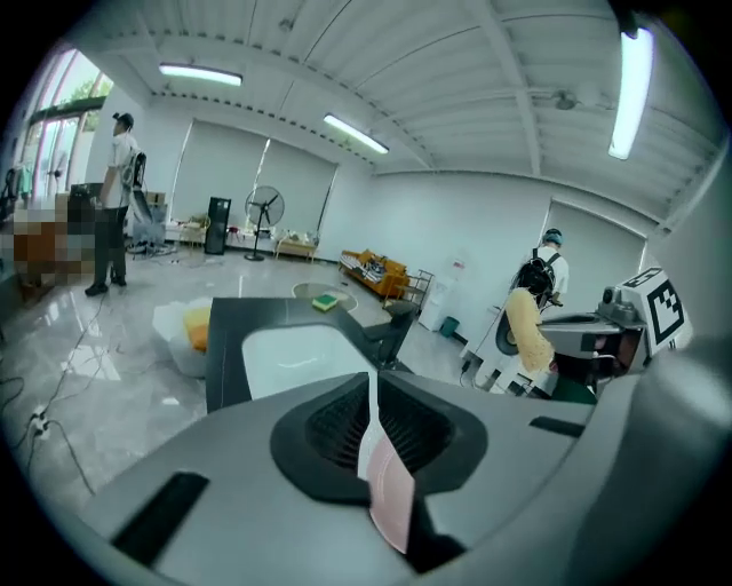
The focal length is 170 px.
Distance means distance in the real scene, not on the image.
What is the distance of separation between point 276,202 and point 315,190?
1.108 m

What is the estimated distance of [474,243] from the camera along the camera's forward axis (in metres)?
2.418

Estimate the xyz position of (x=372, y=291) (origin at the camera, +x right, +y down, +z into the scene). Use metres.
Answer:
(0.110, 0.038, 3.487)

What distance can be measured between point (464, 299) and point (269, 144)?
15.296ft

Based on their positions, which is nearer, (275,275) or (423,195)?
(275,275)

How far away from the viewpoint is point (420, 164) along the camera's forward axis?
308.8cm

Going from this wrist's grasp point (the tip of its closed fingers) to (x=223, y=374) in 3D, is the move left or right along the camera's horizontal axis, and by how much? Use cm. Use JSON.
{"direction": "left", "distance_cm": 28.6}

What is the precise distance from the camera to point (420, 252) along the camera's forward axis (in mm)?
3155

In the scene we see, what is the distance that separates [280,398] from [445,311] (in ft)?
9.343

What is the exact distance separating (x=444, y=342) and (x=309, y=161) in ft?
14.545

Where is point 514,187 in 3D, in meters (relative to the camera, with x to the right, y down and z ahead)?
(2.231, -1.553, 1.901)

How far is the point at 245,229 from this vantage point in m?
3.048

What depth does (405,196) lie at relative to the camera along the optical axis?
11.311ft

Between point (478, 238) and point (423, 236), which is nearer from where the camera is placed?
point (478, 238)

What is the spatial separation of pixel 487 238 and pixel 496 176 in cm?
107.5

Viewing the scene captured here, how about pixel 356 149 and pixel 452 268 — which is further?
pixel 356 149

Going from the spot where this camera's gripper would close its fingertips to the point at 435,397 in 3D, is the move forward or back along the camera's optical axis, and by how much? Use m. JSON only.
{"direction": "back", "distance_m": 0.045}

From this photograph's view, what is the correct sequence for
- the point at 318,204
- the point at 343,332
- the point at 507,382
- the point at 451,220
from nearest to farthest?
the point at 343,332, the point at 507,382, the point at 451,220, the point at 318,204

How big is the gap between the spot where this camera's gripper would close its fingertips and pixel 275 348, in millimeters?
430

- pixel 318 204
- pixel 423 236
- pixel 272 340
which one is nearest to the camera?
pixel 272 340

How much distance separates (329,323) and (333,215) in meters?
4.091

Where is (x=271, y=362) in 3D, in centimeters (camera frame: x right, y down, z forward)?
(-25.7, 19.7, 41.0)

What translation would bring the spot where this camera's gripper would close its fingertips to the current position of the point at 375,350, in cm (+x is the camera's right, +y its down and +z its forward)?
(1.9, 13.3, 39.3)

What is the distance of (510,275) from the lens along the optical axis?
6.615ft

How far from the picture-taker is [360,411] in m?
0.087

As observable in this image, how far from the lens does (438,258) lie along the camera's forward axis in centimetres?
287.1

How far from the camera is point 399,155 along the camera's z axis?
3.078 m
